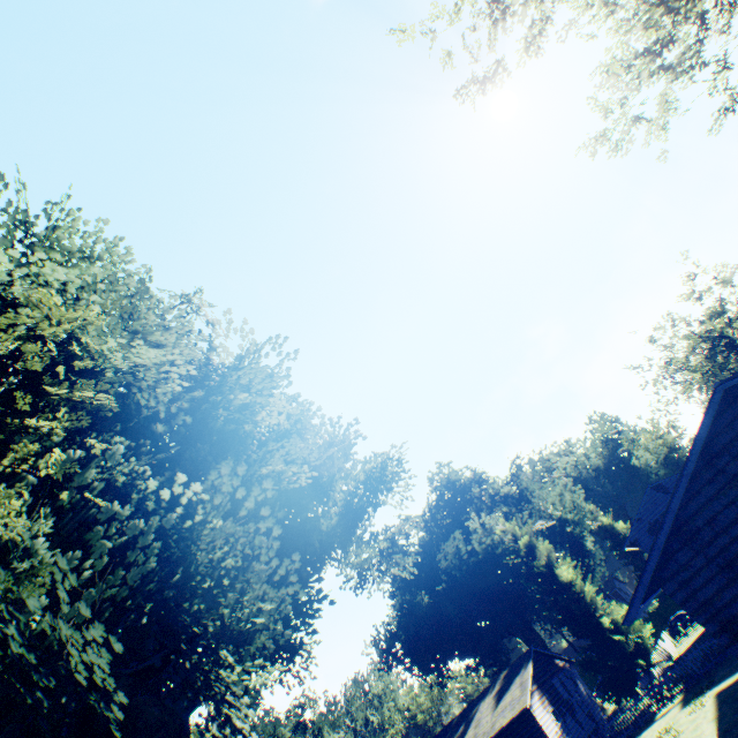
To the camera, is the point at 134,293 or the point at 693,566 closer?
the point at 693,566

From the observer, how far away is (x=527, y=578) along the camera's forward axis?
1302 inches

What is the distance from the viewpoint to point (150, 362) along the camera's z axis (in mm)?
16109

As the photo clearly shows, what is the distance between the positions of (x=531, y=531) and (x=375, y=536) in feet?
52.5

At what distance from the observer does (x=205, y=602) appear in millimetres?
14477

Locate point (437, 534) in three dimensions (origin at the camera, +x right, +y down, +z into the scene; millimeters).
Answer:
(8588, 20712, 46188)

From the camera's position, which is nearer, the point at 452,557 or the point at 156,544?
the point at 156,544

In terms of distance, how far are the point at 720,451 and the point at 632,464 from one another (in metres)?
84.0

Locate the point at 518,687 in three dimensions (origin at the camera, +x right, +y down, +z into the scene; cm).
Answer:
(1017, 2172, 2514)

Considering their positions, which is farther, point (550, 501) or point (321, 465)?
point (550, 501)

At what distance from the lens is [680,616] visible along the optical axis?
139ft

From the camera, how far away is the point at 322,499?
2950cm

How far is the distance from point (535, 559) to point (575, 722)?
11.3 meters

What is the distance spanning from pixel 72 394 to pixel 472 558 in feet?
132

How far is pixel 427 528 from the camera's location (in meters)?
48.5

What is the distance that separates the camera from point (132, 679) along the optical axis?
15312mm

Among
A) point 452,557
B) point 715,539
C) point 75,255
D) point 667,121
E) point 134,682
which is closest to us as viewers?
point 715,539

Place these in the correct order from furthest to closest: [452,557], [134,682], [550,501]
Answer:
[550,501], [452,557], [134,682]

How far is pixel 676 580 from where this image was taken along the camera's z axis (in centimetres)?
956

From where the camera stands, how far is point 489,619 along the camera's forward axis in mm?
40094

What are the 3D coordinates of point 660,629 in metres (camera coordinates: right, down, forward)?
(41.82, 37.35, 53.00)

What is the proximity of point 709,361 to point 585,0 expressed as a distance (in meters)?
43.6

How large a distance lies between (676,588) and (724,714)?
14.3 m
